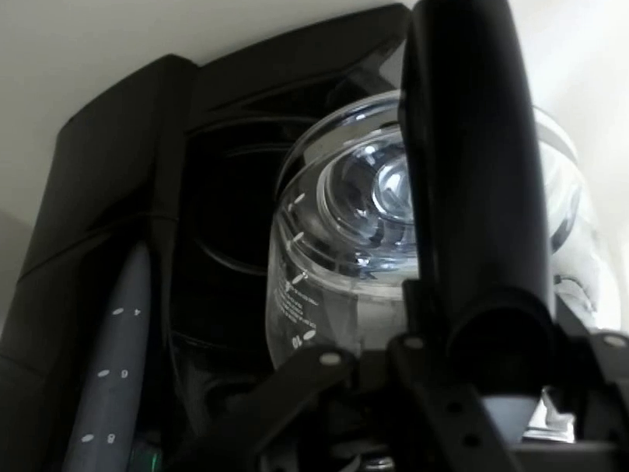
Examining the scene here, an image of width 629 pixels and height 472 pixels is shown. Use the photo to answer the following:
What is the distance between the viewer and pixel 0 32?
0.304 meters

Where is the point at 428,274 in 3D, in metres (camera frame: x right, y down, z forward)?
(0.029, 0.010, 0.144)

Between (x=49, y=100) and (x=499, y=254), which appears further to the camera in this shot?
(x=49, y=100)

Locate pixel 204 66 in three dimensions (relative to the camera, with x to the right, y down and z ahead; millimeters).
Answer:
(-57, -89, 311)

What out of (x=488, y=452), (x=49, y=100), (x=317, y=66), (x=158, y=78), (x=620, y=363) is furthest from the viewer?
(x=49, y=100)

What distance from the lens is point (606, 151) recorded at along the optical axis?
0.359 meters

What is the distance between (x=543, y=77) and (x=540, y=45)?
2.3 centimetres

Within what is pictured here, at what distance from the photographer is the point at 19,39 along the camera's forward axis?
307 millimetres

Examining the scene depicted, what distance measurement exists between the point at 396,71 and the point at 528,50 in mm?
83

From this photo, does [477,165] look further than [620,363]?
Yes

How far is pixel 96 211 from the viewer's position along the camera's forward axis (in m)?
0.283

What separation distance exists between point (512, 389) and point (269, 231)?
0.244m

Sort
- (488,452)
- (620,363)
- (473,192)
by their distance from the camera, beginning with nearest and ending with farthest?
(488,452) < (620,363) < (473,192)

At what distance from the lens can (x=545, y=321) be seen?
125 millimetres

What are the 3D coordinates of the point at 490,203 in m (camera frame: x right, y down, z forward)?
(0.041, -0.008, 0.130)

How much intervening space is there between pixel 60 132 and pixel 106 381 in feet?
0.650

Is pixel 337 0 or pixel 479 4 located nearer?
pixel 479 4

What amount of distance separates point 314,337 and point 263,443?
0.124m

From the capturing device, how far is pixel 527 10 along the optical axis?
279 mm

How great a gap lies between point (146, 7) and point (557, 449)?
0.275 m

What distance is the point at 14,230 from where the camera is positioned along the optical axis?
435 millimetres

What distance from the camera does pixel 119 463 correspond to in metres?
0.205

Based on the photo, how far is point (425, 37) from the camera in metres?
0.151
